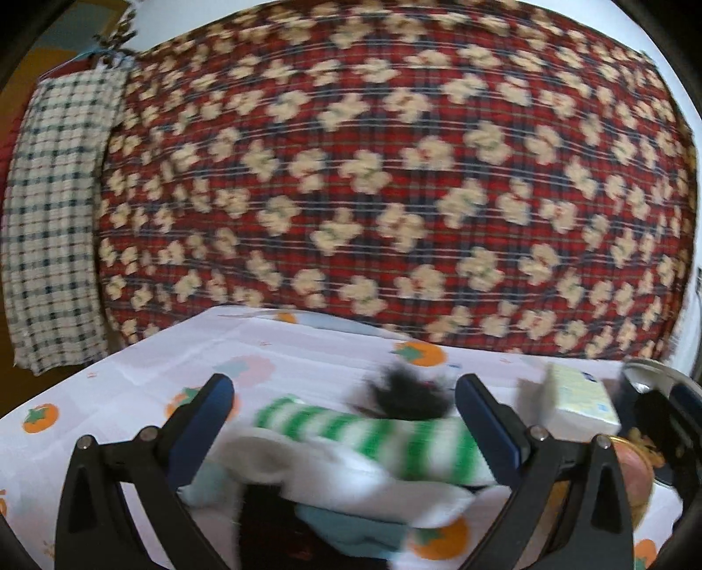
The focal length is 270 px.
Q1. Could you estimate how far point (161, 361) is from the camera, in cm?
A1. 31.0 centimeters.

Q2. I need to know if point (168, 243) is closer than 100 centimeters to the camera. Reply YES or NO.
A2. YES.

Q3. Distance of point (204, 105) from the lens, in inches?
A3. 16.2 inches.

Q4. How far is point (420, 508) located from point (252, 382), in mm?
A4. 251 millimeters.

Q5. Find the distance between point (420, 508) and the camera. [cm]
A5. 11.1 centimeters.

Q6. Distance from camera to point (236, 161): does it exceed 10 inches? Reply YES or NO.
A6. YES.

